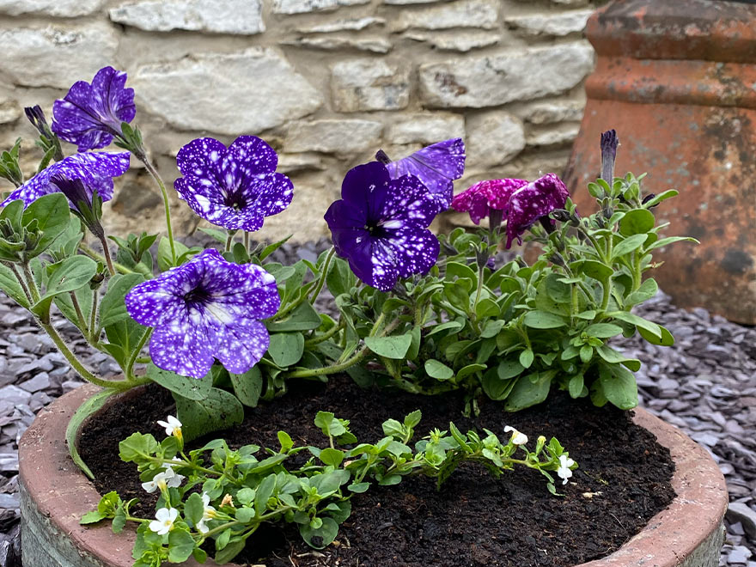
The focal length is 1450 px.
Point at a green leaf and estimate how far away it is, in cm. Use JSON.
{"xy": [79, 423], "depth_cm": 74.1}
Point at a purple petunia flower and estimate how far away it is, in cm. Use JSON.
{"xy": [206, 314], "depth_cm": 68.4}
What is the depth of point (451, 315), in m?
0.812
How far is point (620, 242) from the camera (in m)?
0.779
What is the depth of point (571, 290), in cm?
77.9
